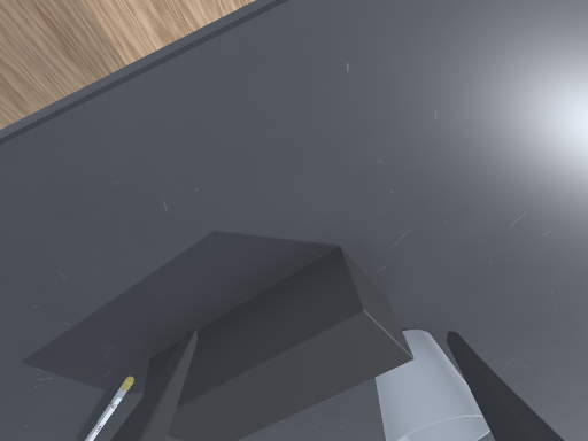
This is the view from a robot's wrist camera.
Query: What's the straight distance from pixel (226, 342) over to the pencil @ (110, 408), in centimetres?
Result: 16.9
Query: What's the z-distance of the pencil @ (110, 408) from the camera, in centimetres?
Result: 32.8
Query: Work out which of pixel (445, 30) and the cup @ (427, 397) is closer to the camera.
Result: pixel (445, 30)
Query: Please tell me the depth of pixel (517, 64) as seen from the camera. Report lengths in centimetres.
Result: 18.4
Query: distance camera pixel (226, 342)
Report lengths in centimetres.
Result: 25.5
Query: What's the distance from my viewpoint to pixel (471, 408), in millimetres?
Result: 270
